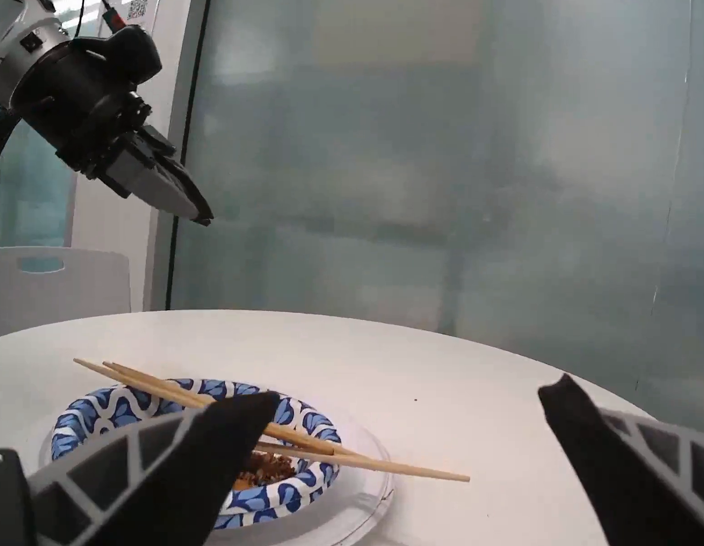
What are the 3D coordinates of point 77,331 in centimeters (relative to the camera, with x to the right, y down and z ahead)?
(-40.7, 8.4, 64.5)

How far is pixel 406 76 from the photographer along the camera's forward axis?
1.052 m

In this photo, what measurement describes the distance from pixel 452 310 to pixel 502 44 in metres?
0.617

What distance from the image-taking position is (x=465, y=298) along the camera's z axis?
39.06 inches

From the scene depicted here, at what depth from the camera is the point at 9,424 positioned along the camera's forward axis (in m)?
0.356

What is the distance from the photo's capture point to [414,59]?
103.9 centimetres

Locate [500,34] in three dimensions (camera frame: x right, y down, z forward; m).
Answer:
(0.327, -0.544, 0.935)

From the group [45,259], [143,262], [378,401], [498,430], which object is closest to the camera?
[498,430]

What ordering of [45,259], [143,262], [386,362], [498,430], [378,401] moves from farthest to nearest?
[143,262]
[45,259]
[386,362]
[378,401]
[498,430]

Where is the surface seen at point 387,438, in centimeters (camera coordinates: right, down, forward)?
(3.3, 16.5, 43.2)

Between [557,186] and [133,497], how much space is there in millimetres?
967

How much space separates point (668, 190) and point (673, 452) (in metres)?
0.927

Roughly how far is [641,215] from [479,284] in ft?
1.206

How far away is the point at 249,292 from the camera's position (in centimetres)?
130.2

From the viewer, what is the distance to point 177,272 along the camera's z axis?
1.443 metres

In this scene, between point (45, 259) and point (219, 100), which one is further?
point (219, 100)

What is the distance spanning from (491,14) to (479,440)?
93.8cm

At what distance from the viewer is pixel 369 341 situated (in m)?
0.800

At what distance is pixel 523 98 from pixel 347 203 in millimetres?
488

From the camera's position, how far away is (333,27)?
3.770 ft

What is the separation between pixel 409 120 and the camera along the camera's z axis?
1.050m

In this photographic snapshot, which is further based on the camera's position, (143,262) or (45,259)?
(143,262)
